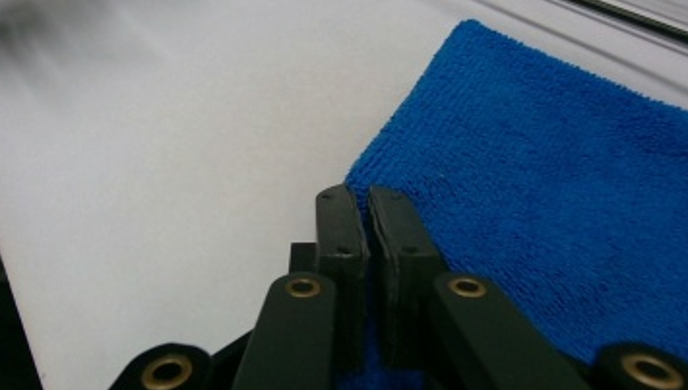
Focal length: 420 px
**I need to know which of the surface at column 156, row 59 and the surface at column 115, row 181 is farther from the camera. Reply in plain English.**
I think the surface at column 156, row 59.

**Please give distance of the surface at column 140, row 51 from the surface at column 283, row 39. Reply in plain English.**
The distance is about 94mm.

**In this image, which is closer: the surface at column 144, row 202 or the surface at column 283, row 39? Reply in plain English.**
The surface at column 144, row 202 sits closer.

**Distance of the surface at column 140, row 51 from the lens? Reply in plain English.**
It's roughly 255mm from the lens.

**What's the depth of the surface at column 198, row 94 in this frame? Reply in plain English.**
Roughly 225mm from the viewpoint.

